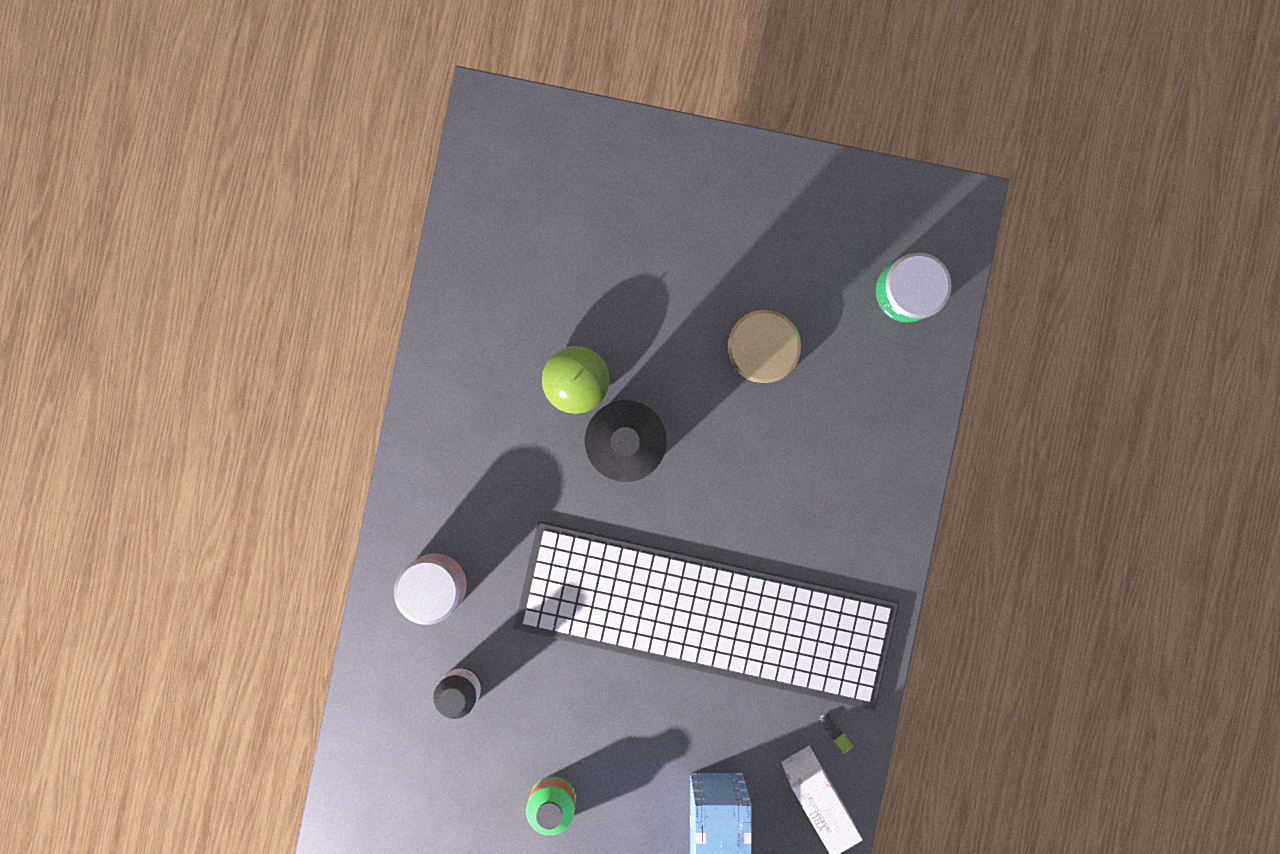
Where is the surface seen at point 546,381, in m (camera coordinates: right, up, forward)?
(-0.107, 0.052, 2.501)

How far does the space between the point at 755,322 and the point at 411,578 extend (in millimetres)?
493

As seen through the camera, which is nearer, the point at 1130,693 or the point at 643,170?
the point at 643,170

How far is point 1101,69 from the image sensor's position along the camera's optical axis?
3405mm

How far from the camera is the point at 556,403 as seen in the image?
250.4 centimetres

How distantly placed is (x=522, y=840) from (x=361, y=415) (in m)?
1.030

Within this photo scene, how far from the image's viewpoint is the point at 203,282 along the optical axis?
340.6 centimetres

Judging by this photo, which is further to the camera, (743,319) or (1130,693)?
(1130,693)

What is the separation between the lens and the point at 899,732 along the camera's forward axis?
11.184 feet

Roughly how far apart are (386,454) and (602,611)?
314 mm

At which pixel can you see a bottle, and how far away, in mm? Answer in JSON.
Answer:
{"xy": [625, 441], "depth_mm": 2247}

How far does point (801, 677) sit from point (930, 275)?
49.2cm

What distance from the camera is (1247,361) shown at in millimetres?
3407

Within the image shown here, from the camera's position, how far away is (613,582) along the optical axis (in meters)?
2.544

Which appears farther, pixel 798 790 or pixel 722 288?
pixel 722 288

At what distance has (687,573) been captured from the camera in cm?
254.1

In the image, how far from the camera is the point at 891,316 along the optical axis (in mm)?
2538

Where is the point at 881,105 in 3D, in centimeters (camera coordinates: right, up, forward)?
(37.8, 50.3, 340.5)
